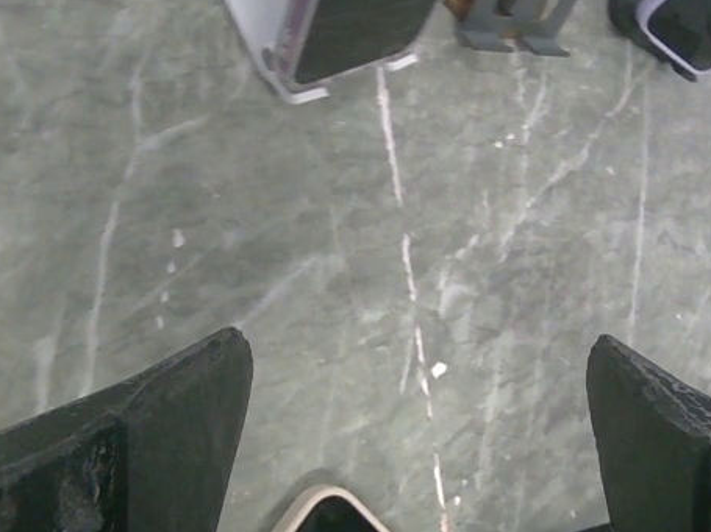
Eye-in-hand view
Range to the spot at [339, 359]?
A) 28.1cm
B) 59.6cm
A
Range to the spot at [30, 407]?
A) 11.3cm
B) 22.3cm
B
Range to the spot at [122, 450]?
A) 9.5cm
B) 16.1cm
A
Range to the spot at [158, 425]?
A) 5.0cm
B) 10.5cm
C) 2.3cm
B
